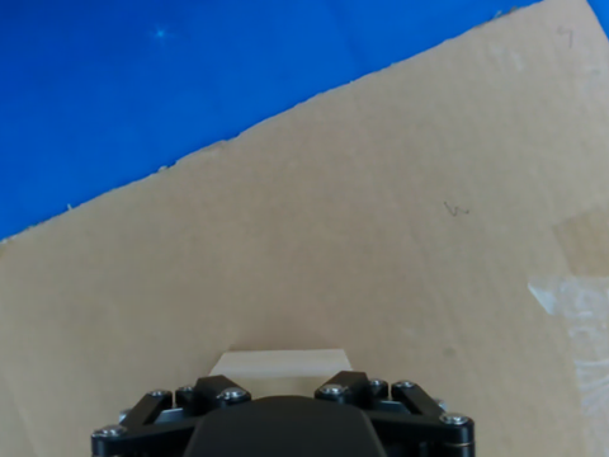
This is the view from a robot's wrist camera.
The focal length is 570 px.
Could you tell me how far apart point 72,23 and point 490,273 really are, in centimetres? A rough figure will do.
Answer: 25 centimeters
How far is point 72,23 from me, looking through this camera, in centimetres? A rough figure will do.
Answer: 30 centimeters
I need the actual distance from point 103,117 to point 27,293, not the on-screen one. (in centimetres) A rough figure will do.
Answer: 10 centimeters
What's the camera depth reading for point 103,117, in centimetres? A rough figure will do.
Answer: 30 centimeters
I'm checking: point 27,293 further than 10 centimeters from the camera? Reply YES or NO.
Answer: YES
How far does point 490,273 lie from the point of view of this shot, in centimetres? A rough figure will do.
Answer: 29 centimeters
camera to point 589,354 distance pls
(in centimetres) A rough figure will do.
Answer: 29 centimeters
